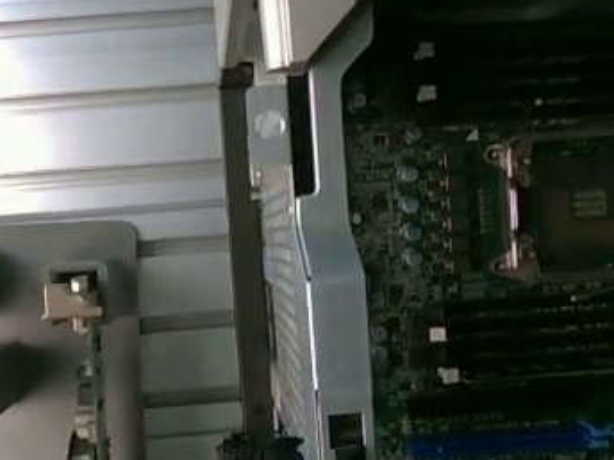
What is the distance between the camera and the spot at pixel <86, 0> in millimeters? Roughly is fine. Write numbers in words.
Three hundred fifty-nine millimetres.
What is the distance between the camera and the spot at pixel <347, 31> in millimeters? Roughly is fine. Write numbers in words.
Two hundred nineteen millimetres.
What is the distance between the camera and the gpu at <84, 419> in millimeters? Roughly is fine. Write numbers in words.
Two hundred eighty-three millimetres.
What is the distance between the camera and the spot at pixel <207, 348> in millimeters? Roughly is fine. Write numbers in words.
Three hundred sixty-four millimetres.
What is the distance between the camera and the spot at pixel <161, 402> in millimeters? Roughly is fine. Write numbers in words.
Three hundred sixty-one millimetres.
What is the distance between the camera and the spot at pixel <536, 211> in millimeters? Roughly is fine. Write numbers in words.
Three hundred sixty-six millimetres.
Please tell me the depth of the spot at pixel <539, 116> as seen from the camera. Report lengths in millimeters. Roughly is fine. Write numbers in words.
Three hundred sixty-seven millimetres.
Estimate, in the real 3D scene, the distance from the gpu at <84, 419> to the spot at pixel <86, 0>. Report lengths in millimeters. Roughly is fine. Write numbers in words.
Two hundred fourteen millimetres.
